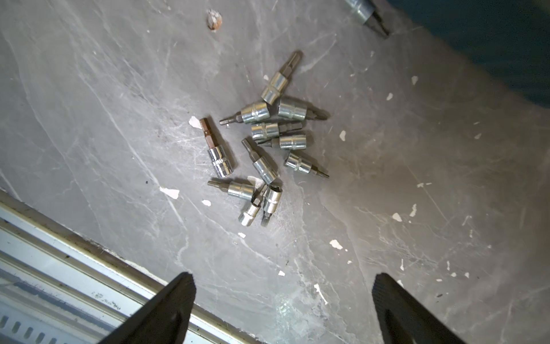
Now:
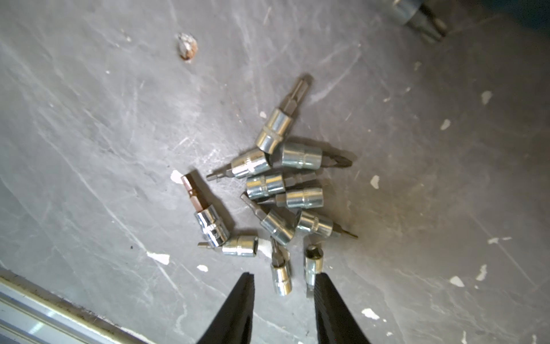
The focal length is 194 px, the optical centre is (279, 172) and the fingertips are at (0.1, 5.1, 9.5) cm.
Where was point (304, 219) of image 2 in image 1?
[291, 158]
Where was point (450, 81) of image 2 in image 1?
[392, 66]
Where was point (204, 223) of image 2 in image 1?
[214, 157]
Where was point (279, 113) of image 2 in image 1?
[278, 74]
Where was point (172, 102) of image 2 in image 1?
[197, 60]
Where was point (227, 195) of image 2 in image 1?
[232, 139]
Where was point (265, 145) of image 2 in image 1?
[268, 97]
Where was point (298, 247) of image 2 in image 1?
[284, 186]
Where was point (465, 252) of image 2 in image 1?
[401, 193]
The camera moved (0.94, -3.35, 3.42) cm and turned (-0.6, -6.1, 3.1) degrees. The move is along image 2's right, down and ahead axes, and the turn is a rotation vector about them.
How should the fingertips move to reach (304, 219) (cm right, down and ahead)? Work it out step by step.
In image 1: (291, 158)
Lens distortion: small
Without the rotation = (291, 158) rotated by (0.6, 6.1, -3.1) degrees = (311, 155)
Parallax in y = 155 − 219 = -64 px
Pixels from centre = 155 − 172 = -17 px
Depth = (focal length × move down − pixels from centre × move ahead) ÷ parallax = (194 × (-3.35) − (-17) × 3.42) ÷ (-64) = (-649.9 − (-58.14)) ÷ (-64) = -591.76 ÷ (-64) = 9.2 cm
Right of the camera = (x − centre x) × depth ÷ focal length = (304 − 279) × 9.2 ÷ 194 = 1.2 cm
Down from the camera = (y − centre y) × depth ÷ focal length = (219 − 172) × 9.2 ÷ 194 = 2.2 cm
Offset = (right, down, depth) − fingertips = (1.2, 2.2, 9.2) − (0.1, 5.1, 9.5) = (1.1, -2.9, -0.3) cm
Between the fingers? no
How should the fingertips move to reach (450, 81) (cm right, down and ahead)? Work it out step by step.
In image 1: (392, 66)
Lens distortion: small
Without the rotation = (392, 66) rotated by (0.6, 6.1, -3.1) degrees = (416, 49)
Parallax in x = 416 − 450 = -34 px
Pixels from centre = 416 − 279 = 137 px
Depth = (focal length × move right − pixels from centre × move ahead) ÷ parallax = (194 × 0.94 − 137 × 3.42) ÷ (-34) = (182.36 − 468.54) ÷ (-34) = -286.18 ÷ (-34) = 8.4 cm
Right of the camera ≈ 7.4 cm
Down from the camera ≈ -3.7 cm
Offset = (right, down, depth) − fingertips = (7.4, -3.7, 8.4) − (0.1, 5.1, 9.5) = (7.3, -8.8, -1.1) cm
Between the fingers? no
